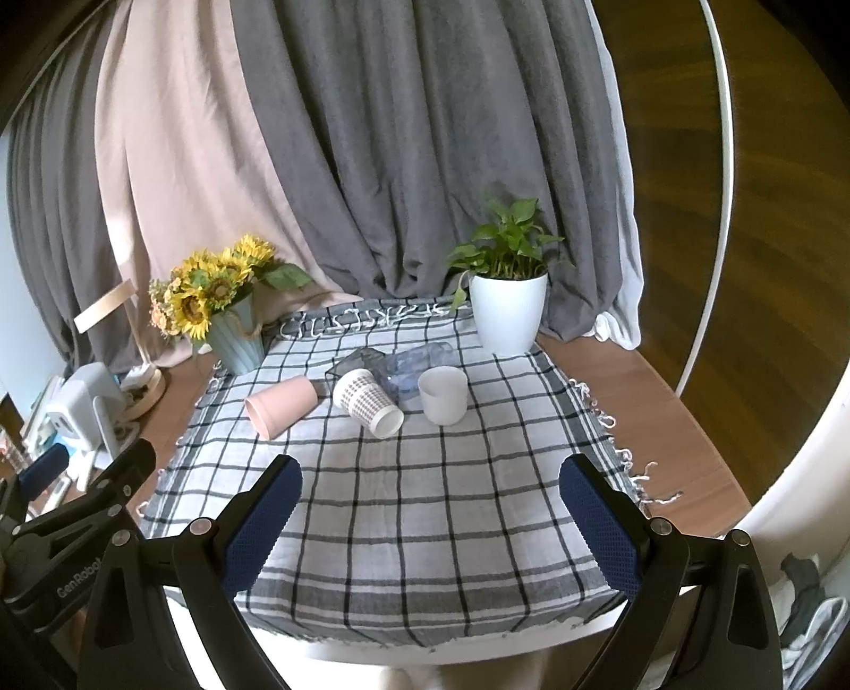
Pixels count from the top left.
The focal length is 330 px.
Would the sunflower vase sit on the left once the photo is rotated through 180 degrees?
no
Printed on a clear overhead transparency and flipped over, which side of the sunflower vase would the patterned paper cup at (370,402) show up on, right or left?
left
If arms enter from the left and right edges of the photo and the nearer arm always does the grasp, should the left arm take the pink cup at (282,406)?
yes
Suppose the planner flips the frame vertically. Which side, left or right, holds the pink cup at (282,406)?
left
